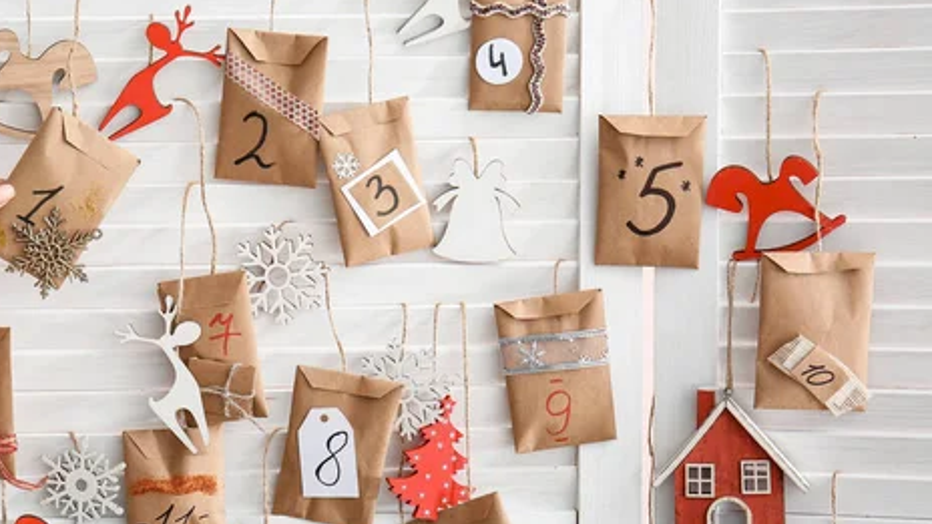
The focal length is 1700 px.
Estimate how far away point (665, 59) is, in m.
1.235
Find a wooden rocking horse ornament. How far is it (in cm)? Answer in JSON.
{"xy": [27, 77], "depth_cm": 122.0}
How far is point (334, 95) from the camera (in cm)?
123.4
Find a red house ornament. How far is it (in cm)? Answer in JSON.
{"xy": [730, 494], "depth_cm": 122.6}
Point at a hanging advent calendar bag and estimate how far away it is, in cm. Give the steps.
Pixel: (376, 181)
Edges: (364, 107), (386, 255)
Span in the image = √((386 - 364)² + (255 - 107)²) = 150 px
Actual span ≈ 10.8 cm
Depth = focal length · actual span / span in the image = 1700 · 10.8 / 150 = 122.4 cm
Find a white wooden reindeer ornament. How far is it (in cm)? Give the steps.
Pixel: (181, 376)
Edges: (167, 298), (193, 452)
Span in the image = √((193 - 167)² + (452 - 298)²) = 156 px
Actual span ≈ 11.2 cm
Depth = focal length · actual span / span in the image = 1700 · 11.2 / 156 = 122.1 cm
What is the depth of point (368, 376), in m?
1.230
